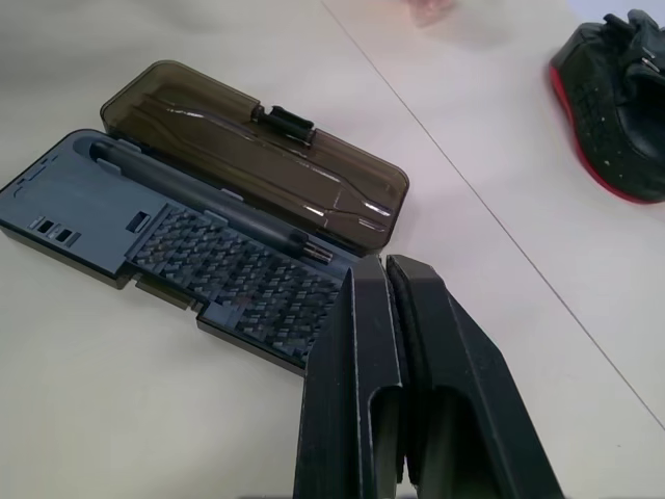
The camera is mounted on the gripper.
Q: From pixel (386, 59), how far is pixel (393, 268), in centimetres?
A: 39.4 centimetres
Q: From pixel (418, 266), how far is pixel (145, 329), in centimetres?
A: 17.8 centimetres
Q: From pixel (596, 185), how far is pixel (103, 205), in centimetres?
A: 43.0 centimetres
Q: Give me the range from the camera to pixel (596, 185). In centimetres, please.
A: 40.0 centimetres
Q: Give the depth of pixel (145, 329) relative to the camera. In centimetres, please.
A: 21.4 centimetres
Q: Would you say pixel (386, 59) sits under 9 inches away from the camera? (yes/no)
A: no
